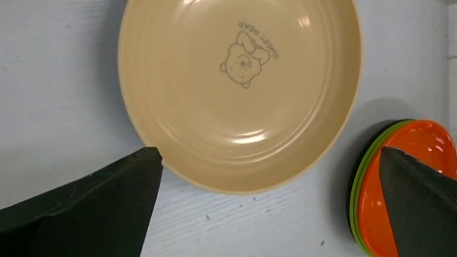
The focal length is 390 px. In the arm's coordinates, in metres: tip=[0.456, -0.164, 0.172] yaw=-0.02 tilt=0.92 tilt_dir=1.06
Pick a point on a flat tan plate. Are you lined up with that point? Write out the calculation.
Flat tan plate: pixel (241, 53)
Where the gripper would land, going straight down: (168, 118)
Error right in the picture ≈ 0.058 m
Error up in the picture ≈ 0.046 m
Picture right, in the arm's axes = (cos(yaw), sin(yaw)) = (cos(-0.02), sin(-0.02)) = (1.000, -0.020)
Picture up, in the arm's axes = (-sin(yaw), cos(yaw)) = (0.020, 1.000)
Move = error right × picture right + error up × picture up = 0.058 × (1.000, -0.020) + 0.046 × (0.020, 1.000) = (0.059, 0.045) m
New position = tip + move = (0.456, -0.164) + (0.059, 0.045) = (0.515, -0.119) m
Length of the move = √(0.059² + 0.045²) = 0.074 m
Lined up (within 0.02 m)? 0.074 ≥ 0.02, so no
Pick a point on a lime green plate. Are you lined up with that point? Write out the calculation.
Lime green plate: pixel (354, 201)
Where the gripper would land, going straight down: (168, 118)
Error right in the picture ≈ 0.167 m
Error up in the picture ≈ -0.090 m
Picture right, in the arm's axes = (cos(yaw), sin(yaw)) = (cos(-0.02), sin(-0.02)) = (1.000, -0.020)
Picture up, in the arm's axes = (-sin(yaw), cos(yaw)) = (0.020, 1.000)
Move = error right × picture right + error up × picture up = 0.167 × (1.000, -0.020) + (-0.090) × (0.020, 1.000) = (0.165, -0.093) m
New position = tip + move = (0.456, -0.164) + (0.165, -0.093) = (0.621, -0.257) m
Length of the move = √(0.165² + (-0.093)²) = 0.189 m
Lined up (within 0.02 m)? 0.189 ≥ 0.02, so no
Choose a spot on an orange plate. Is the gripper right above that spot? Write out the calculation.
Orange plate: pixel (374, 211)
Where the gripper would land, going straight down: (168, 118)
Error right in the picture ≈ 0.200 m
Error up in the picture ≈ -0.108 m
Picture right, in the arm's axes = (cos(yaw), sin(yaw)) = (cos(-0.02), sin(-0.02)) = (1.000, -0.020)
Picture up, in the arm's axes = (-sin(yaw), cos(yaw)) = (0.020, 1.000)
Move = error right × picture right + error up × picture up = 0.200 × (1.000, -0.020) + (-0.108) × (0.020, 1.000) = (0.198, -0.112) m
New position = tip + move = (0.456, -0.164) + (0.198, -0.112) = (0.654, -0.276) m
Length of the move = √(0.198² + (-0.112)²) = 0.227 m
Lined up (within 0.02 m)? 0.227 ≥ 0.02, so no
